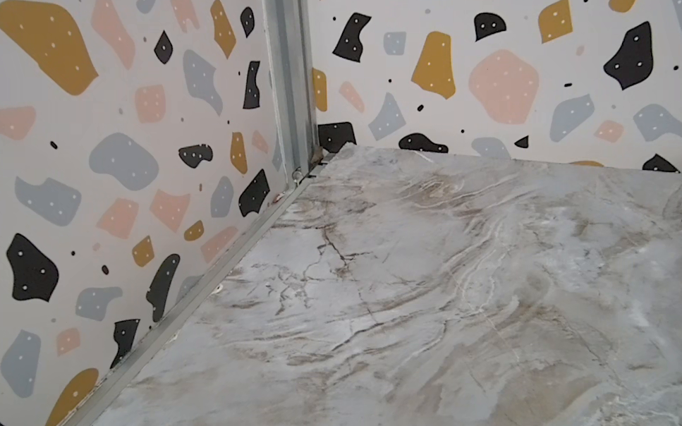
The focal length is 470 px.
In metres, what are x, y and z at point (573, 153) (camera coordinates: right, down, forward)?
(0.204, -0.044, 0.466)

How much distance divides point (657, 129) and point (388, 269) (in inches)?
10.31

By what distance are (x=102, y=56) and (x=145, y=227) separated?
0.373ft

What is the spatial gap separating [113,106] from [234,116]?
0.14m

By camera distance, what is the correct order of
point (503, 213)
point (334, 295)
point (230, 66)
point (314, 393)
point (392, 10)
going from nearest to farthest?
point (314, 393), point (334, 295), point (503, 213), point (230, 66), point (392, 10)

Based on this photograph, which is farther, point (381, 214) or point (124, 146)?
point (381, 214)

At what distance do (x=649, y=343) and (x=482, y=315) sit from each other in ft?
0.28

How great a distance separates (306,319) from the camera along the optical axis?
299mm

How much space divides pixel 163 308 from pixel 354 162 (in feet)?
0.75

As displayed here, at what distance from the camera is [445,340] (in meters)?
0.28

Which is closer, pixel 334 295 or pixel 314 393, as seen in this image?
pixel 314 393

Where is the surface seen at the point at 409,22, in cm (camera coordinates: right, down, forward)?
(5.7, -15.4, 47.2)

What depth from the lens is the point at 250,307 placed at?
1.026 feet

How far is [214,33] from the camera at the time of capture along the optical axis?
1.375 feet

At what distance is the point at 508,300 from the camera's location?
305mm

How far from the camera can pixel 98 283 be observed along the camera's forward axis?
32.1cm

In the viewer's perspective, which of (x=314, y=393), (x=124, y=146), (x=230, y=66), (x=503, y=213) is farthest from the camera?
(x=230, y=66)

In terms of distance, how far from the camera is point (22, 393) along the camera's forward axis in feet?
0.88

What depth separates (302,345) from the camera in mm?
279

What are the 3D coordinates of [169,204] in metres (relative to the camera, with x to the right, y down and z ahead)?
(-0.142, -0.005, 0.383)

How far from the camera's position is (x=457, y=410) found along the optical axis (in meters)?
0.24

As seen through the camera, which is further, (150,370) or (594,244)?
(594,244)

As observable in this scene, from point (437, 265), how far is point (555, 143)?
199mm
